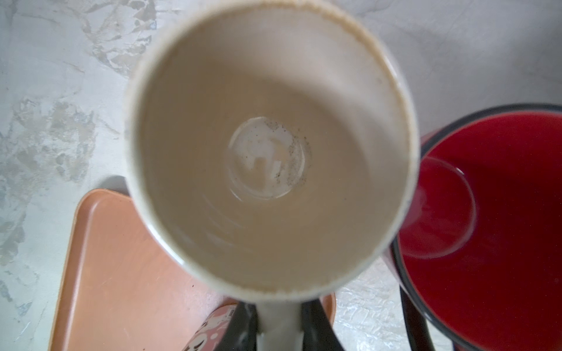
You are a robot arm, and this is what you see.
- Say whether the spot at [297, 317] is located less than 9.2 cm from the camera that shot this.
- Yes.
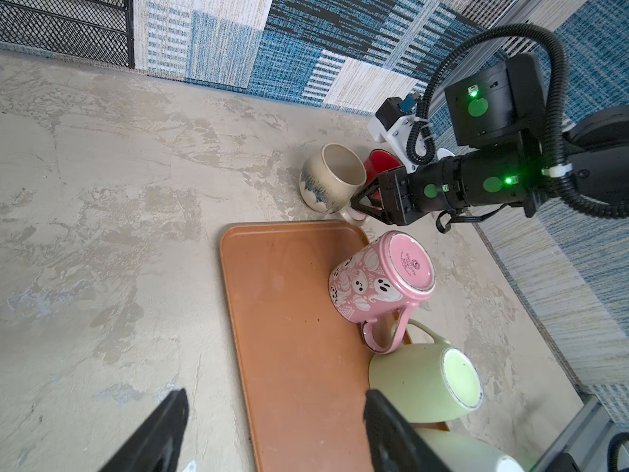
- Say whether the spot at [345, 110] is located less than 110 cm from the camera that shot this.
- Yes.
